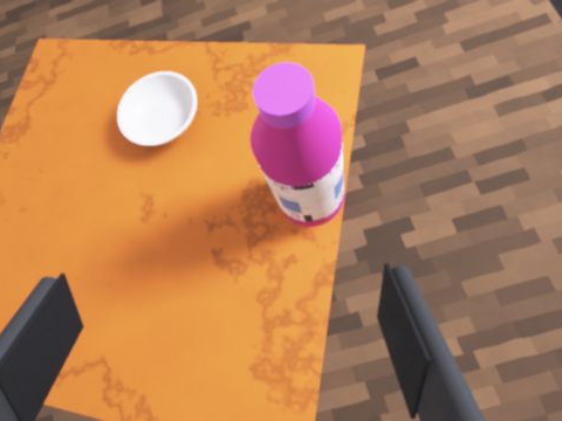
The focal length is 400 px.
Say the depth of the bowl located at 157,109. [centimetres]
about 38.5 cm
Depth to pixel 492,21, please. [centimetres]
about 36.0 cm
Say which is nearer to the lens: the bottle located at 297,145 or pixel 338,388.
the bottle located at 297,145
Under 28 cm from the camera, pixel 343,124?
no
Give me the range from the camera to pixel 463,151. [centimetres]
about 32.6 cm
